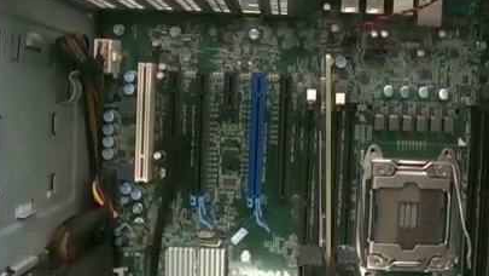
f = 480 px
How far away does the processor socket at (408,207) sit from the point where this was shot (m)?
approximately 0.36 m
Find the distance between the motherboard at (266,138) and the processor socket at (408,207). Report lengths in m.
approximately 0.12 m
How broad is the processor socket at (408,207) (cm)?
approximately 8 cm
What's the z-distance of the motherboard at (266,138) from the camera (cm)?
approximately 36 cm
